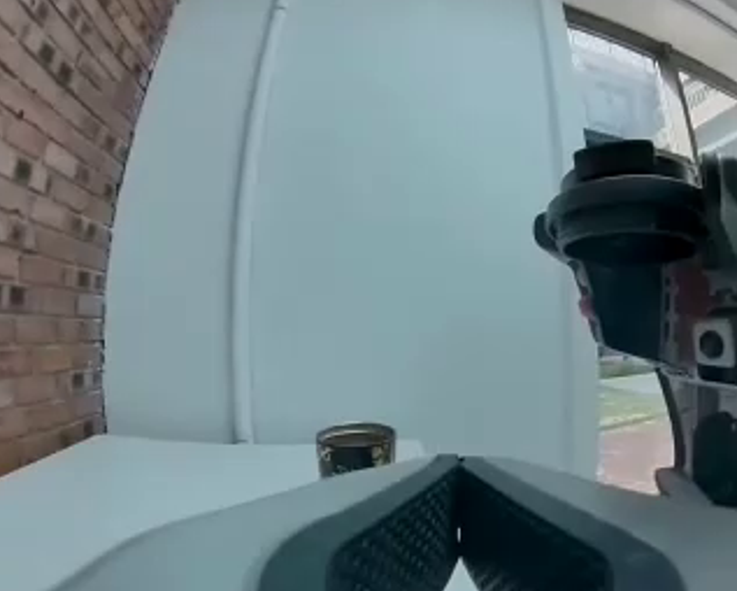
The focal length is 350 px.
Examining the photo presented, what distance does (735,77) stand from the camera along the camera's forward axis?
1285mm

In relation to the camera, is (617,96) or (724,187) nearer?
(724,187)

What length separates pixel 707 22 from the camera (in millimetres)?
1014

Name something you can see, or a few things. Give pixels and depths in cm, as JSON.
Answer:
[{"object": "bottle", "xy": [356, 447], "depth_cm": 32.8}, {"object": "lid", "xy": [631, 203], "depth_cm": 12.0}]

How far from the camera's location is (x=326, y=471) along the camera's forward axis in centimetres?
33.6

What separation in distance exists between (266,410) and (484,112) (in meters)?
1.022

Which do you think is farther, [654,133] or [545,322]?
[654,133]

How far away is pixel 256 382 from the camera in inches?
34.43

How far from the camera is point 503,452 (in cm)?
86.3

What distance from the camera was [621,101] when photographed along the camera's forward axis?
1303mm

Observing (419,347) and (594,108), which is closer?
(419,347)

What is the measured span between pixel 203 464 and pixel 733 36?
3034mm

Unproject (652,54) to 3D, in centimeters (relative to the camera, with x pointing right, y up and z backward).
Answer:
(154.8, 141.1, -132.8)

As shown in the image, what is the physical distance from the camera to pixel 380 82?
93.0 centimetres

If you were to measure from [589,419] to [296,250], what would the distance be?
0.953 metres

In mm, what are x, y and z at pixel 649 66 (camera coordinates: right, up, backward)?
(1514, 1319, -1336)

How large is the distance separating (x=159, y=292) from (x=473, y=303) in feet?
2.674

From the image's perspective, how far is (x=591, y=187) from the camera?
0.130 metres
